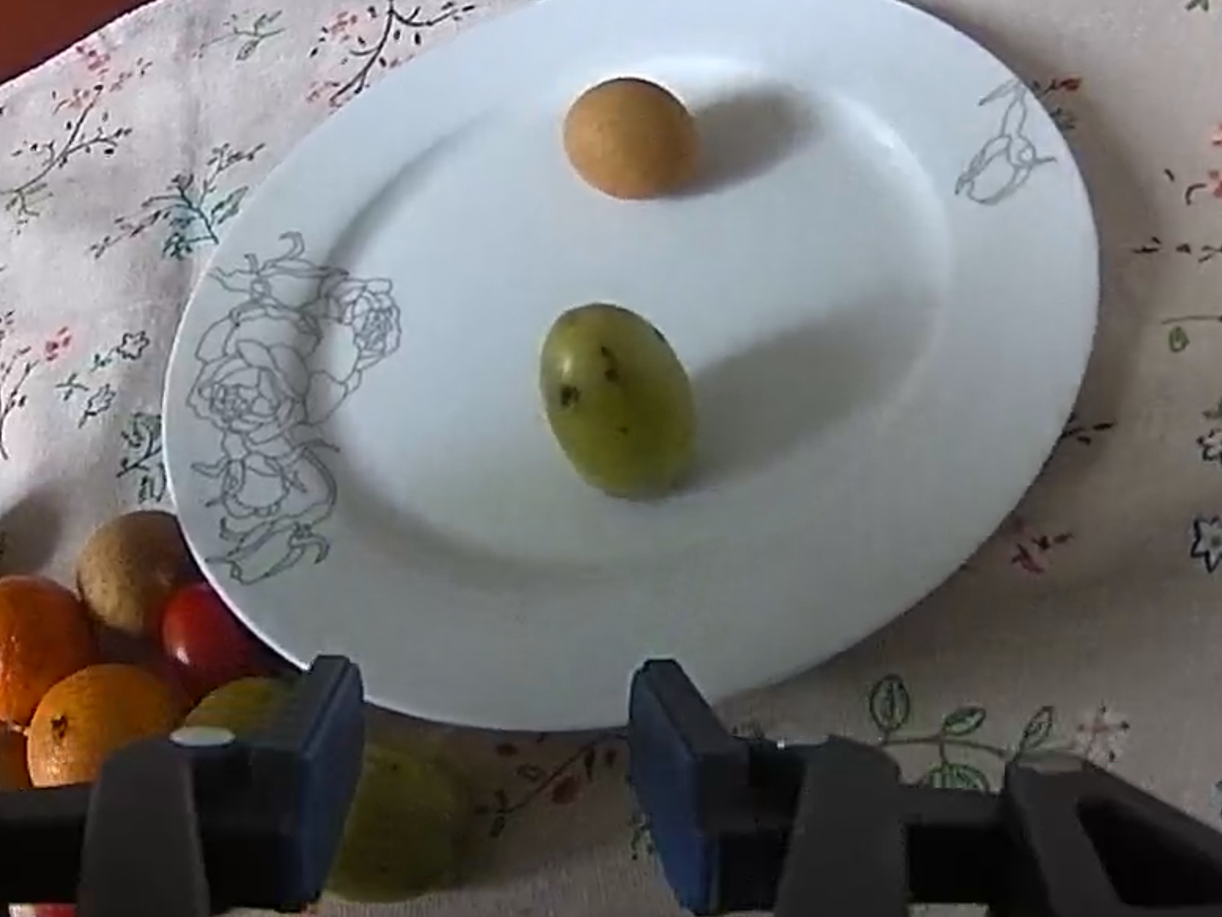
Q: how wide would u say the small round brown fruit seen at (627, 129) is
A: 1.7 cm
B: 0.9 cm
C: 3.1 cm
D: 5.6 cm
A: C
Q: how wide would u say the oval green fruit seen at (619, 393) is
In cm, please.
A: 2.6 cm
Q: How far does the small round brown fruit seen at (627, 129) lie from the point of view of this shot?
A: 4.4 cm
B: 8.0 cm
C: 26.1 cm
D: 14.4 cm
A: C
